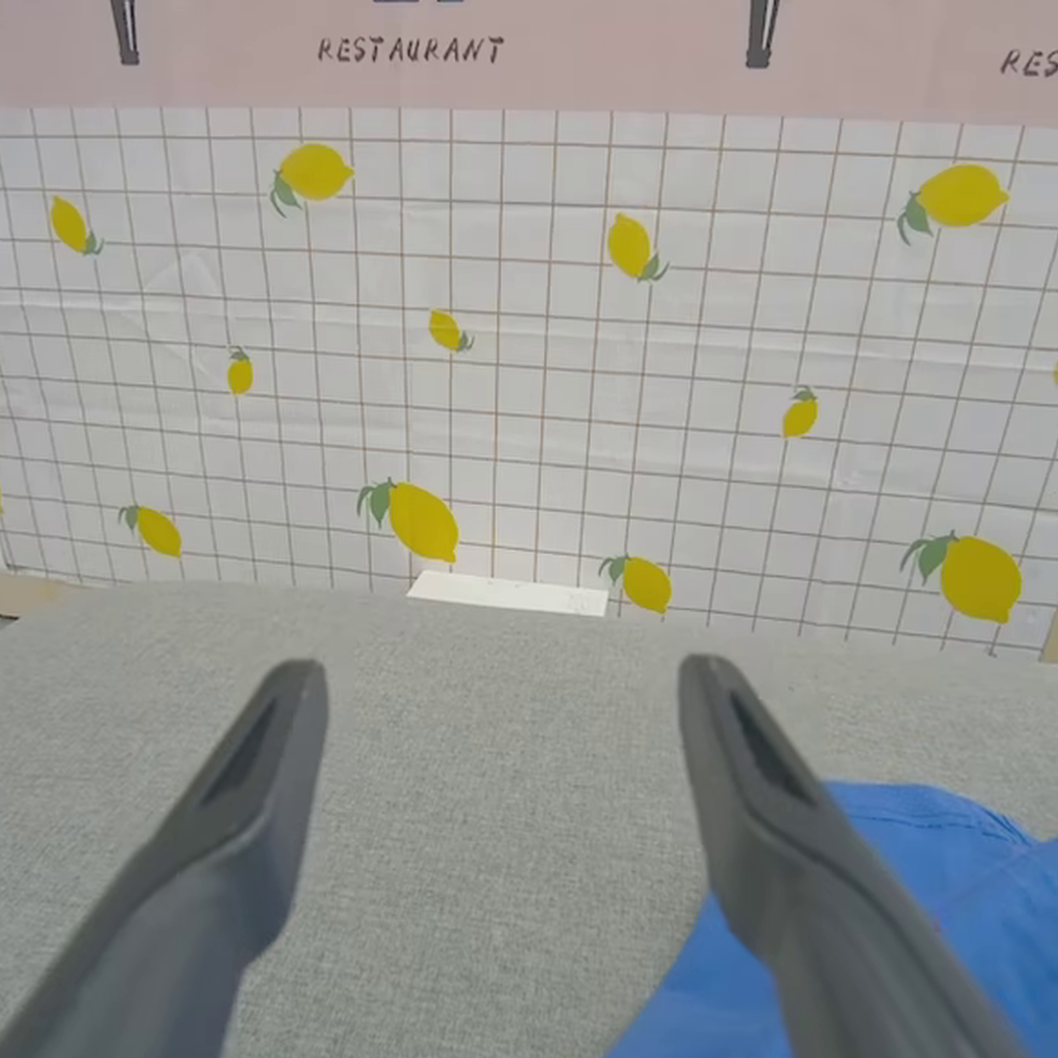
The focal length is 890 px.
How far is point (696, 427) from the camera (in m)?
0.906
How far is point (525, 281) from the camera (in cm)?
87.7
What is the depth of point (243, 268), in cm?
93.2
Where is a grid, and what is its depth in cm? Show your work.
Location: (592, 443)
Edges: (525, 578), (552, 113)
Size in pixels = sqrt((552 - 525)^2 + (578 - 113)^2) = 466 px
True size: about 46.6 cm
Distance = focal length * true size / size in pixels = 890 * 46.6 / 466 = 89.0 cm
